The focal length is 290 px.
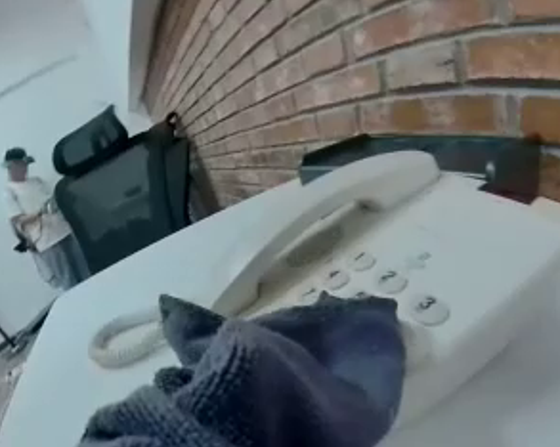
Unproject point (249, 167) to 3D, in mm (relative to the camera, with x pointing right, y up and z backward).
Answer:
(-102, 195, -1019)

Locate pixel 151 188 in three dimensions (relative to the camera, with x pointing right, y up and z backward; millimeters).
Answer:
(-455, 144, -1012)

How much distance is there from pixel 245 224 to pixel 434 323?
0.40m

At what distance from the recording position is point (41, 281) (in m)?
2.40

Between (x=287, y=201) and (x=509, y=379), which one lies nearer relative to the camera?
(x=509, y=379)

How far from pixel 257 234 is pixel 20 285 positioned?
3.43 meters

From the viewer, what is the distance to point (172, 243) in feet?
1.71

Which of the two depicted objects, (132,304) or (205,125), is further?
(205,125)

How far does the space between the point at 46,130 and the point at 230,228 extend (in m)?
2.94

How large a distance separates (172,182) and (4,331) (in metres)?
2.84

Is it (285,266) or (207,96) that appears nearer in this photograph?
(285,266)

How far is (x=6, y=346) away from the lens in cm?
221.9

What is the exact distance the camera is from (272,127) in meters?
0.77

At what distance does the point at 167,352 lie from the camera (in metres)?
0.21

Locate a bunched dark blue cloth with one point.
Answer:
(241, 428)

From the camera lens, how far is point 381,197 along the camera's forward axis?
7.83 inches

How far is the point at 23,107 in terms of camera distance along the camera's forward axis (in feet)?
7.17

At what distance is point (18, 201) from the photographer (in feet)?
7.25
